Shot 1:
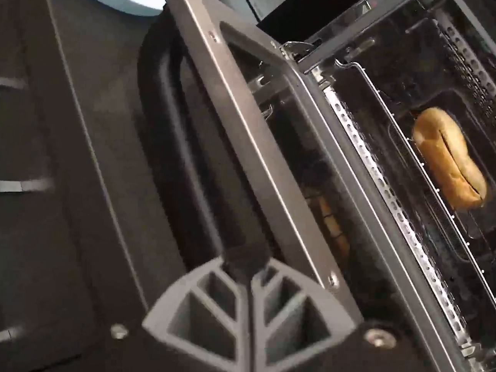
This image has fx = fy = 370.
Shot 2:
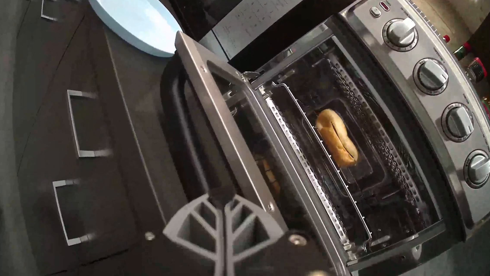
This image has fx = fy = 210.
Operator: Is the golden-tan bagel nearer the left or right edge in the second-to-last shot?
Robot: right
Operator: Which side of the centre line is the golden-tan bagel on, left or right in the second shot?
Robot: right
